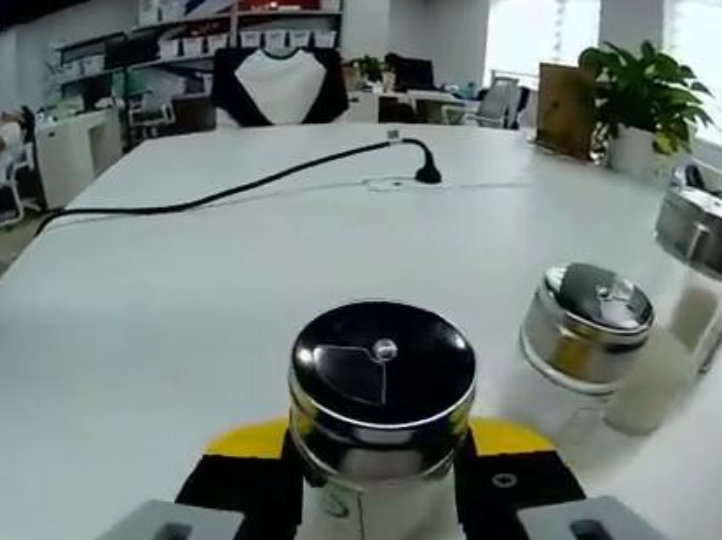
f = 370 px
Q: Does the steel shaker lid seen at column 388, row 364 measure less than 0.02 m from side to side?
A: no
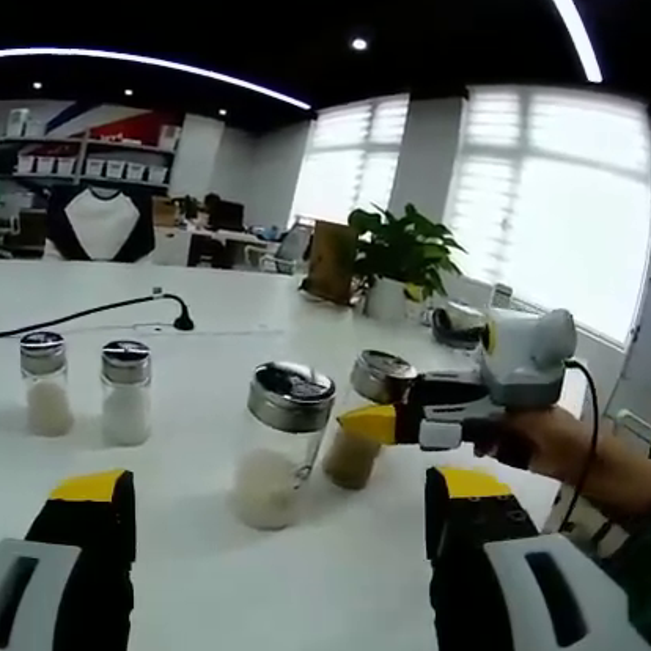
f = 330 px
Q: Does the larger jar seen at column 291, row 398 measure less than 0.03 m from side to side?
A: no
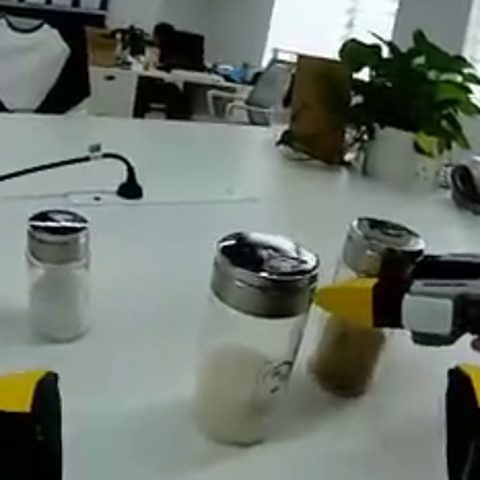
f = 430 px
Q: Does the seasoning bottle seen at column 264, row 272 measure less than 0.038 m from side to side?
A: no
